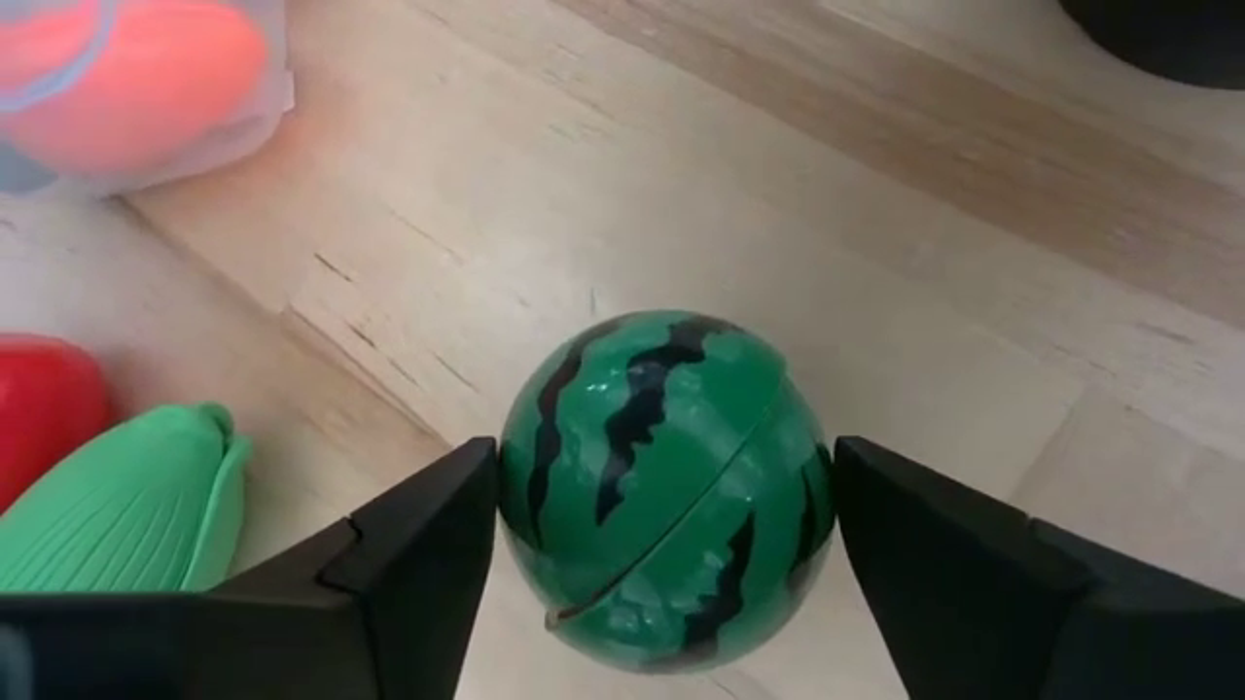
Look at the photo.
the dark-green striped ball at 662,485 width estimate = 5 centimetres
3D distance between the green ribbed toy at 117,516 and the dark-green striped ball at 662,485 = 14 centimetres
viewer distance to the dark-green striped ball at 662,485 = 9 centimetres
